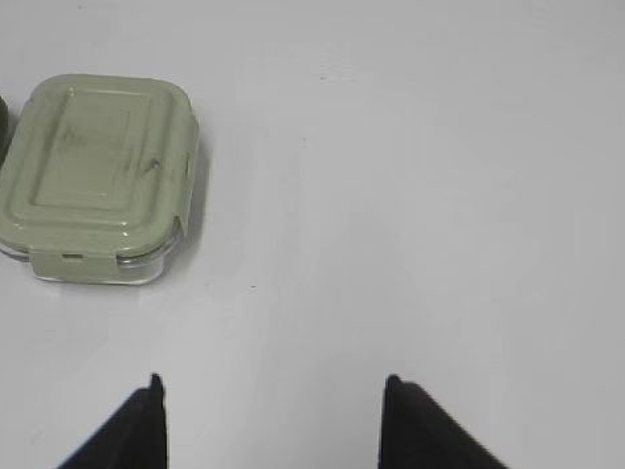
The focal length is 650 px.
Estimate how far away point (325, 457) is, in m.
0.340
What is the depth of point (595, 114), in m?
0.498
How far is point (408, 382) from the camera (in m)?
0.366
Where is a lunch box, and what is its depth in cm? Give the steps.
Location: (94, 172)
Edge pixels: (2, 169), (194, 188)
Apparent span = sqrt((194 - 2)**2 + (188 - 169)**2) = 193 px
True span ~ 10.6 cm
Depth = focal length * true span / apparent span = 650 * 10.6 / 193 = 35.7 cm
